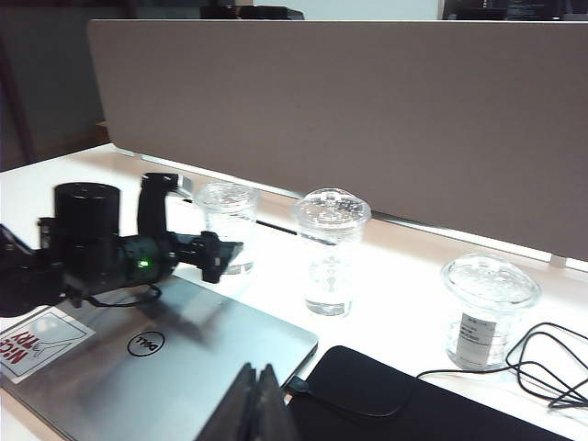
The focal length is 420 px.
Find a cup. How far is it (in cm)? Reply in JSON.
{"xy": [332, 216], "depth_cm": 48.6}
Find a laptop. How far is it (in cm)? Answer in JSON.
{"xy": [153, 371], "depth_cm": 44.2}
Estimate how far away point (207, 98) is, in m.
0.923
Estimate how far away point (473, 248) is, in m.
0.710
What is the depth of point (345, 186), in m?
0.819
